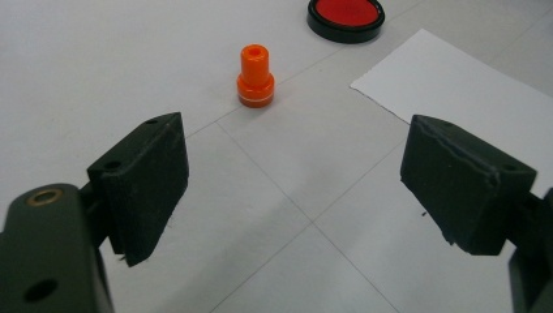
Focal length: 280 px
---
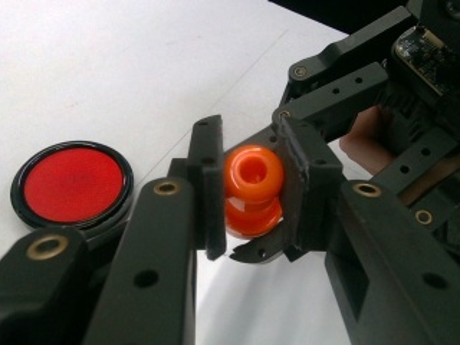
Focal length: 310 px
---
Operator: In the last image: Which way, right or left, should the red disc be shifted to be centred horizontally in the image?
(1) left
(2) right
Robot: 2
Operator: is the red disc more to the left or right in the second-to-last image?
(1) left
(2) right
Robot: 2
